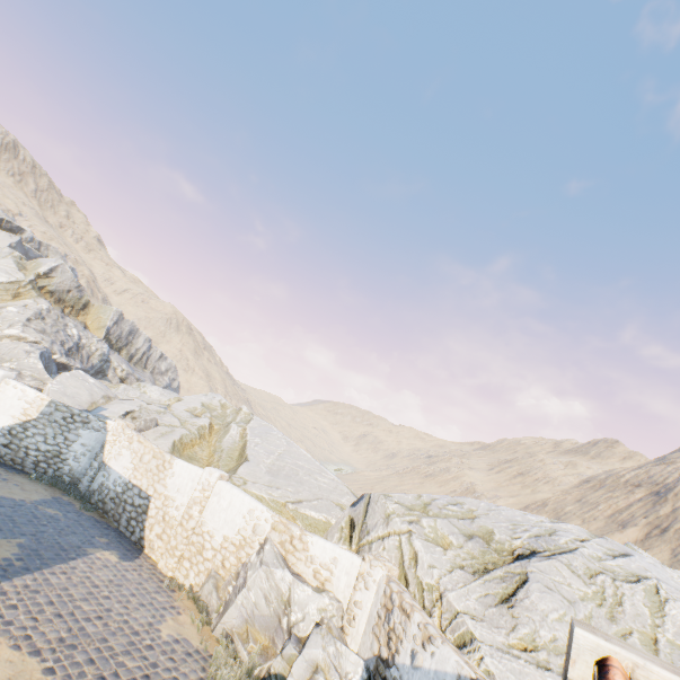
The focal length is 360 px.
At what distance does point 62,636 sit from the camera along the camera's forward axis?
6941 millimetres

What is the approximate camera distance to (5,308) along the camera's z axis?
2496cm

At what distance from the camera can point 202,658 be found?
26.0 ft

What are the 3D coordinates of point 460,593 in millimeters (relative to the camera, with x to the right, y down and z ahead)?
(2706, 5718, 8003)

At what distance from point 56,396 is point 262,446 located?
33.6ft

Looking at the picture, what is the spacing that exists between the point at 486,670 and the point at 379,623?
2226 millimetres

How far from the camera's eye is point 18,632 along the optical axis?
6.63 metres

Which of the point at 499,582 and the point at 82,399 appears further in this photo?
the point at 82,399

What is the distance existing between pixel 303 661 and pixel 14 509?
34.4 ft

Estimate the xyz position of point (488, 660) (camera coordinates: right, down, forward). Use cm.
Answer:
(261, 565, 625)

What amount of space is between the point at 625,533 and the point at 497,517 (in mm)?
36825

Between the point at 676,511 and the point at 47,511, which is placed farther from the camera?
the point at 676,511

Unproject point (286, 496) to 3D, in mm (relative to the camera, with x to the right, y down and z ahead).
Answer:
(-2117, 6287, 14281)

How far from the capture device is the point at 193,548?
11186 millimetres

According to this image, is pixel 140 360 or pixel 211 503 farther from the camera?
pixel 140 360

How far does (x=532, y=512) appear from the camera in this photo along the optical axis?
51.6 metres

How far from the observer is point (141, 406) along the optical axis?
62.7ft

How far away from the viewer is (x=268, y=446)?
63.4ft

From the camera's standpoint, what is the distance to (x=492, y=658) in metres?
6.33

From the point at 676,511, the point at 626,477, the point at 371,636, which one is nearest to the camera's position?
the point at 371,636

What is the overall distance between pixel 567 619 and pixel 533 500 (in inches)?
2477

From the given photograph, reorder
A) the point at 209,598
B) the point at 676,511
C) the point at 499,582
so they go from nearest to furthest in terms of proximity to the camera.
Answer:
1. the point at 499,582
2. the point at 209,598
3. the point at 676,511

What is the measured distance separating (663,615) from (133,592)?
13.3m
